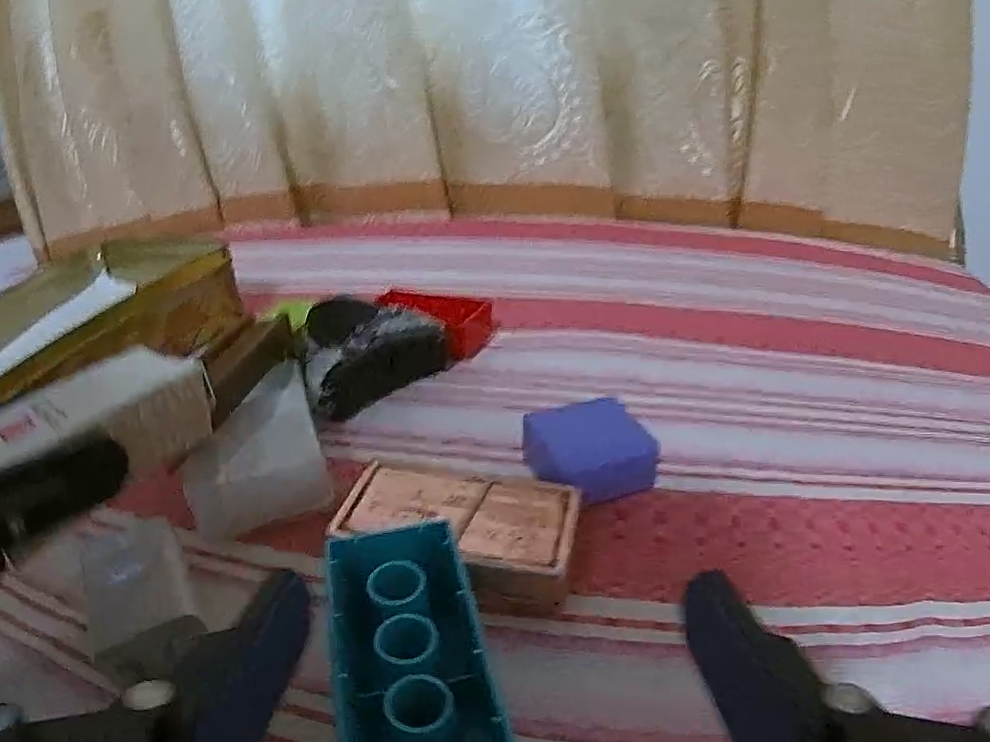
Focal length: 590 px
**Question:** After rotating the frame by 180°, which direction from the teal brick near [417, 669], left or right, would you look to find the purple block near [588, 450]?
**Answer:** Left

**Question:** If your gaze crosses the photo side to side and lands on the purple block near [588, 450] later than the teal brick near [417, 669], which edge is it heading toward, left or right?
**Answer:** Right

